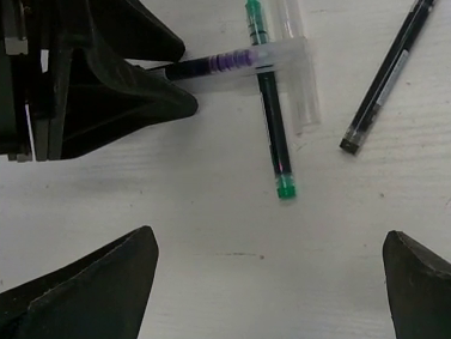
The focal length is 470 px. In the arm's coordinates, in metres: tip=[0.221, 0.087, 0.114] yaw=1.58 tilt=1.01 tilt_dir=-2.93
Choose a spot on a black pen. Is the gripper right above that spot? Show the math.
Black pen: pixel (416, 19)
Where the gripper would land: (336, 238)
Error right in the image ≈ 0.044 m
Error up in the image ≈ 0.110 m
Image right, in the arm's axes = (cos(yaw), sin(yaw)) = (cos(1.58), sin(1.58)) = (-0.009, 1.000)
Image up, in the arm's axes = (-sin(yaw), cos(yaw)) = (-1.000, -0.009)
Move = error right × image right + error up × image up = 0.044 × (-0.009, 1.000) + 0.110 × (-1.000, -0.009) = (-0.110, 0.043) m
Target = tip + move = (0.221, 0.087) + (-0.110, 0.043) = (0.111, 0.130) m
Length of the move = √((-0.110)² + 0.043²) = 0.118 m
Lined up (within 0.02 m)? 0.118 ≥ 0.02, so no
